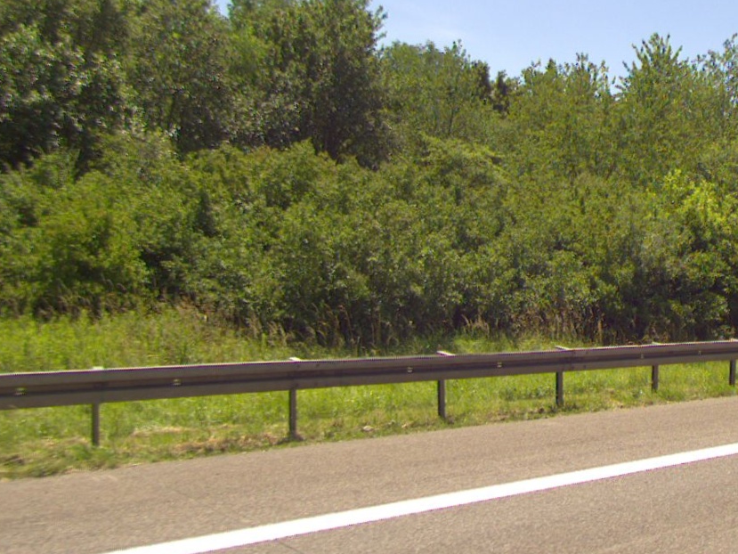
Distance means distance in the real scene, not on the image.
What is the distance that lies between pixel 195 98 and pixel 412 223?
11.8 m

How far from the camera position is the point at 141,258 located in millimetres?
18178

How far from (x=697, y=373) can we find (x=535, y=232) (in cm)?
546

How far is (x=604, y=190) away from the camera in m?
24.5

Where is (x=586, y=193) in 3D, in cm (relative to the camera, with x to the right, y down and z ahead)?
(572, -211, 2272)

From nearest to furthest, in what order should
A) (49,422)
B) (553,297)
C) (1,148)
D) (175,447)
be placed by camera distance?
(175,447) < (49,422) < (553,297) < (1,148)

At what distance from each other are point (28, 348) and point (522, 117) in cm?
3093

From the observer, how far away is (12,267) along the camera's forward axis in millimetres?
17130

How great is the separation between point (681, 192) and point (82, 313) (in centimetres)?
1633

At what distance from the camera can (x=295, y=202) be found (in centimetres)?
1861

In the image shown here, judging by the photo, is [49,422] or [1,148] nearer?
[49,422]

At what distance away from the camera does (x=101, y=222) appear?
53.5ft

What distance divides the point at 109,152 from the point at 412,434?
14272 millimetres

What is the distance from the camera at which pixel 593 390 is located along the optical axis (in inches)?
530

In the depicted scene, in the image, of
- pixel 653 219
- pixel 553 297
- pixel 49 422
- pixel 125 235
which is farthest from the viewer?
pixel 653 219

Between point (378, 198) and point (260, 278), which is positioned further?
point (378, 198)

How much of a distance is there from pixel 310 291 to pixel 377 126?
14.8 m

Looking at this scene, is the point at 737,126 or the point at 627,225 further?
the point at 737,126

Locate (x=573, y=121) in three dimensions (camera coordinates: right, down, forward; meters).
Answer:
(6.82, -5.01, 28.95)

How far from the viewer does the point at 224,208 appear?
62.4 feet

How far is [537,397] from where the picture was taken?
12320mm

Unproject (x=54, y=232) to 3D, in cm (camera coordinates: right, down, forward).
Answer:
(-489, -69, 1526)

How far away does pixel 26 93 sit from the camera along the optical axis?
85.0ft
